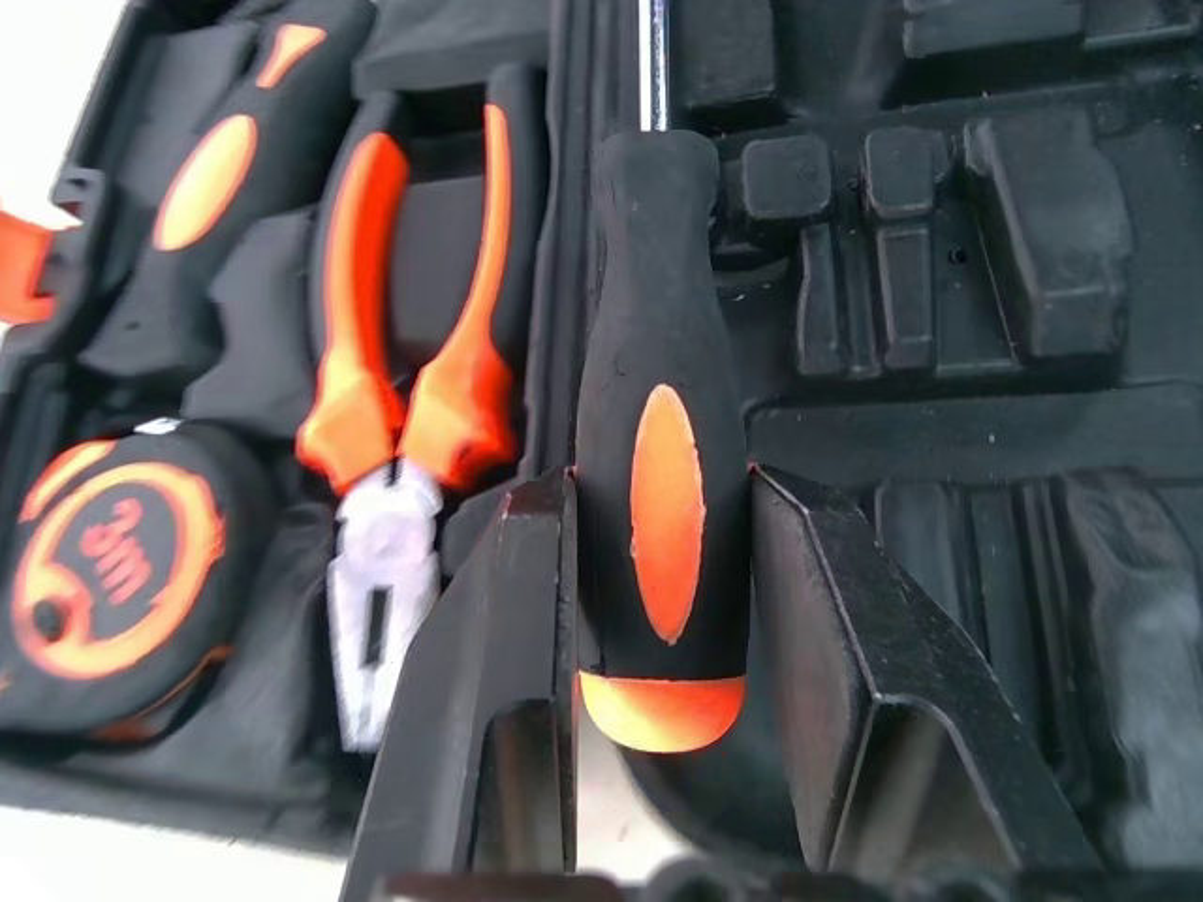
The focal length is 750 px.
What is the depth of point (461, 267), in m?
0.157
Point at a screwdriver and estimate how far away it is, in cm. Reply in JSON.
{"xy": [658, 470], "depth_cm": 8.5}
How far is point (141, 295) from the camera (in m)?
0.167
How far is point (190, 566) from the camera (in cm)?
13.7
